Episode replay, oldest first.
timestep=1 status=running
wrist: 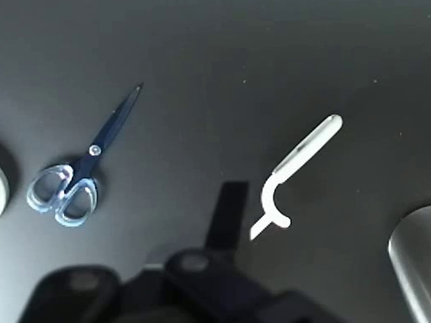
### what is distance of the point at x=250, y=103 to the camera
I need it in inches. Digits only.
22.6

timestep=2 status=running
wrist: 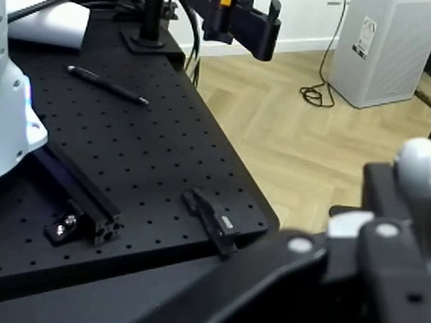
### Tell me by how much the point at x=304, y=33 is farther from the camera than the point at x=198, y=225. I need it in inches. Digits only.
79.8

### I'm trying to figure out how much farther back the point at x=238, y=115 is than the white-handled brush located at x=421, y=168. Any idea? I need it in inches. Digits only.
82.3

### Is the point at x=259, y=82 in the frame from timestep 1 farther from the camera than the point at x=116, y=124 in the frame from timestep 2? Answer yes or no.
no

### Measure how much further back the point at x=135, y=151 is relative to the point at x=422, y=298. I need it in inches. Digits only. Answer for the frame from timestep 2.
26.7

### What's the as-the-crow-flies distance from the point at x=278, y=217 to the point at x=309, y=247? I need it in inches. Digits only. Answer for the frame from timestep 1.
2.0

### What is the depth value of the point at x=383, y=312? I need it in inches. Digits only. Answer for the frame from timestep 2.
3.6

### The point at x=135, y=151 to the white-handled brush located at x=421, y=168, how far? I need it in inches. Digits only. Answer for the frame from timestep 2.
25.3

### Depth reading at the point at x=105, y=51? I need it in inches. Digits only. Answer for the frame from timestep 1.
22.3

